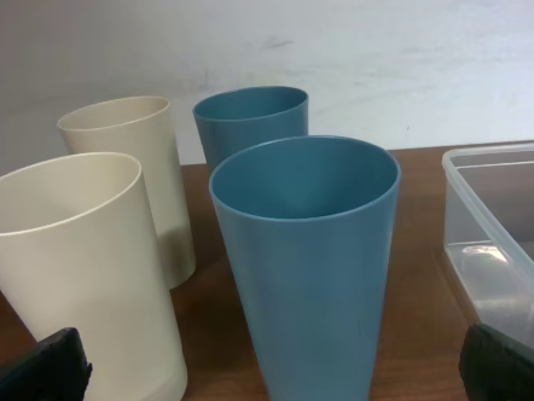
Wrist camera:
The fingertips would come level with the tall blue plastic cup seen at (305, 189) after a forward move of 151 mm.
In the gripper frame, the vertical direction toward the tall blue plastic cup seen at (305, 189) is down.
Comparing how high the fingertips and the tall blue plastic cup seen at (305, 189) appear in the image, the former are lower.
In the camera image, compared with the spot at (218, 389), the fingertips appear higher.
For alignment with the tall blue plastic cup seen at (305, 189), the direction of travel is right.
